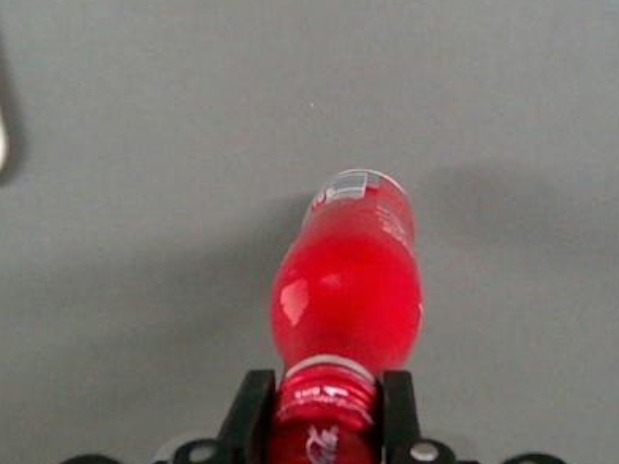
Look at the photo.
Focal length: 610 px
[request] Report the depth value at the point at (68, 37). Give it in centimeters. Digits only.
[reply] 38.6
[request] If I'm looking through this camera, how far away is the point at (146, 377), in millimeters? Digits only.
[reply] 448
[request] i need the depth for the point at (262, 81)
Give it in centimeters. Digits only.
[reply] 38.7
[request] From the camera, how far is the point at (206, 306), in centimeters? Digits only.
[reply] 43.1
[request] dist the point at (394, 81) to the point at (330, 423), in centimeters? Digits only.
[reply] 29.4
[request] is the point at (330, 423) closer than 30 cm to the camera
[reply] Yes.
